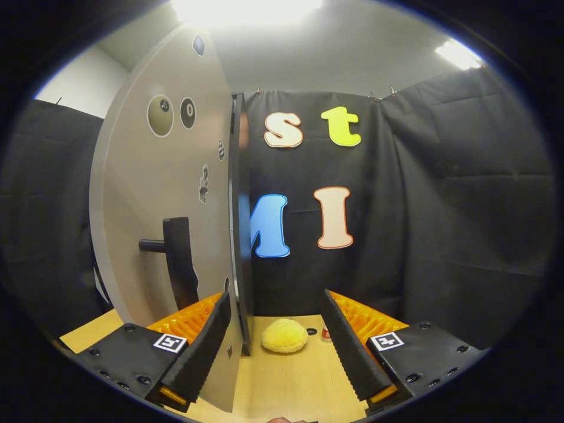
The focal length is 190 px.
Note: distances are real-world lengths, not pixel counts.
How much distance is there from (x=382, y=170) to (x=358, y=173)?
0.377ft

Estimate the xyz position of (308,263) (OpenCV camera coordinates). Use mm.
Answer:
(115, 259, 808)

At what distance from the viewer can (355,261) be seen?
79.3 centimetres

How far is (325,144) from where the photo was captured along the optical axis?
32.26 inches

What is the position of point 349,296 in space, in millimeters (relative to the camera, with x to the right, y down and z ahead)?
(325, 458, 793)

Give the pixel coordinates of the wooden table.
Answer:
[297,382]

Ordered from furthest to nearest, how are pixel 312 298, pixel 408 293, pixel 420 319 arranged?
pixel 312 298
pixel 408 293
pixel 420 319

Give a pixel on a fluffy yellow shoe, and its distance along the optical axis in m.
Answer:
[284,335], 0.541 m

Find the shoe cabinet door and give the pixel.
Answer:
(156, 194)

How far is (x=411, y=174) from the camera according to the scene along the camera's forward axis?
0.67 metres

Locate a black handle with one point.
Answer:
(177, 255)

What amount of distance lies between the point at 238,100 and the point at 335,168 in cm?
54.2

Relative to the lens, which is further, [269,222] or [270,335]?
[269,222]

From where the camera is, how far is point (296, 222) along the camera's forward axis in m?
0.82

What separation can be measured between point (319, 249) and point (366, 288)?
0.32 m

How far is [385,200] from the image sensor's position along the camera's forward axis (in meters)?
0.76

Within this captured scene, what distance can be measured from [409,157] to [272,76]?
34.61 inches

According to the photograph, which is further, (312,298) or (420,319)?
(312,298)

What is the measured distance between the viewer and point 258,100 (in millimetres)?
826

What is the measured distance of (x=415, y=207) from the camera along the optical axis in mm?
650

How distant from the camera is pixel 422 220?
24.18 inches
